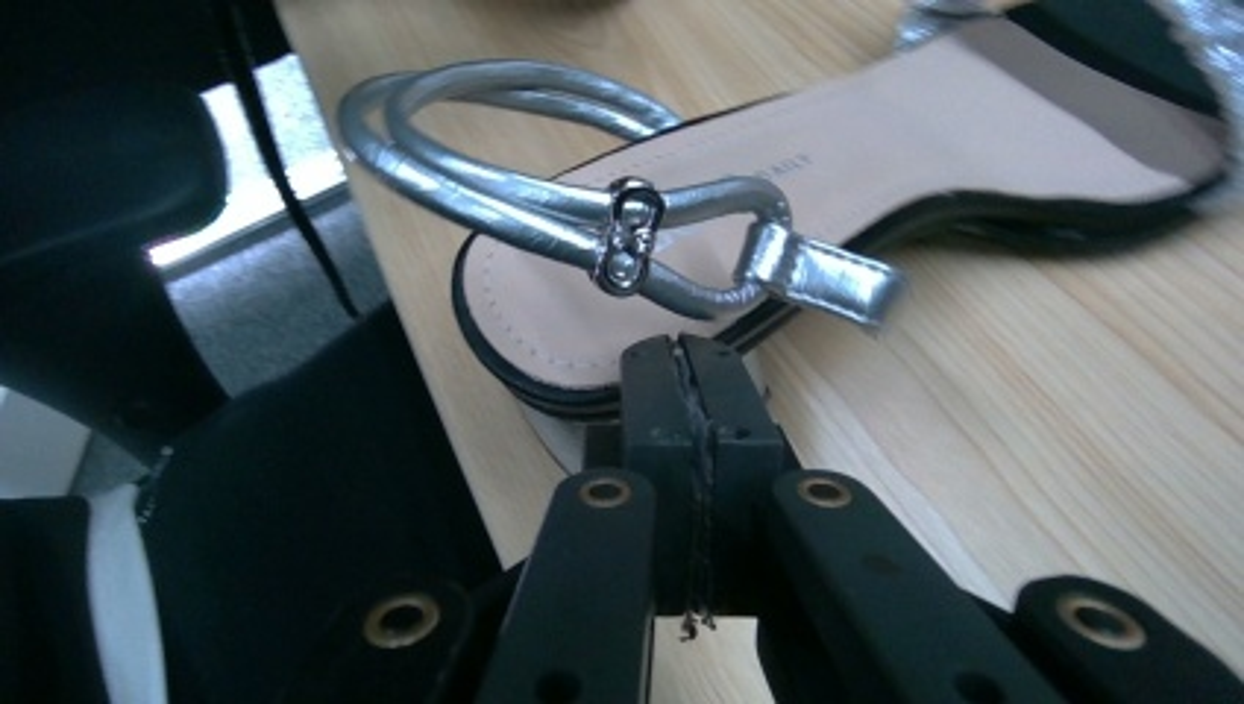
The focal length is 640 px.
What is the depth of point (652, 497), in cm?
7.0
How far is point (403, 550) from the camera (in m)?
0.217
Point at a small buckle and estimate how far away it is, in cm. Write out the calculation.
Pixel: (638, 203)
Opposite edges: (615, 295), (642, 181)
Apparent size = sqrt((642 - 615)^2 + (295 - 181)^2) = 117 px
Real size: about 1.6 cm
Distance = focal length * real size / apparent size = 640 * 1.6 / 117 = 8.8 cm
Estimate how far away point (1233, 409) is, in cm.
14.4
